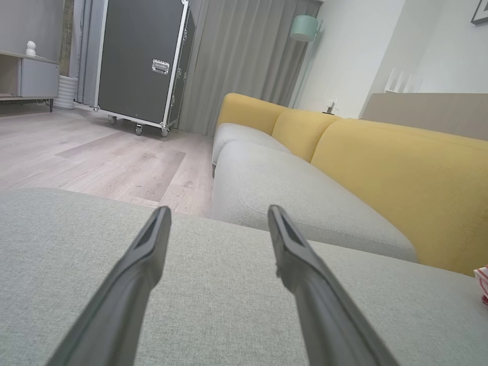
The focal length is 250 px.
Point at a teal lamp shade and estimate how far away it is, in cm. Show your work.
Pixel: (304, 27)
Opposite edges: (291, 25), (317, 31)
Span in the image = sqrt((317 - 291)**2 + (31 - 25)**2) = 27 px
Physical span ~ 29.9 cm
Depth = focal length * physical span / span in the image = 250 * 29.9 / 27 = 276.9 cm
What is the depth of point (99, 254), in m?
0.278
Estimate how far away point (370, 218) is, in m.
0.755
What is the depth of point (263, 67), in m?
3.384
